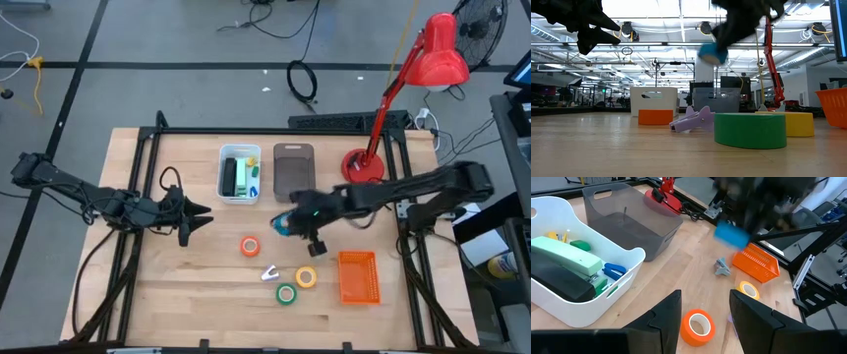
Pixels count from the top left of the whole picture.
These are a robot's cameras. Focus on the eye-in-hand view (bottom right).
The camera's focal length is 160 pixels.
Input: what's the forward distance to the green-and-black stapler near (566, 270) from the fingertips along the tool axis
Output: about 9.9 cm
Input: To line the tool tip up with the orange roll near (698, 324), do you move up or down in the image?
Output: down
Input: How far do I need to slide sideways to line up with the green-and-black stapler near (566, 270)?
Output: left: 17.5 cm
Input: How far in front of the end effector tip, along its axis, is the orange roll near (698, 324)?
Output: about 15.5 cm
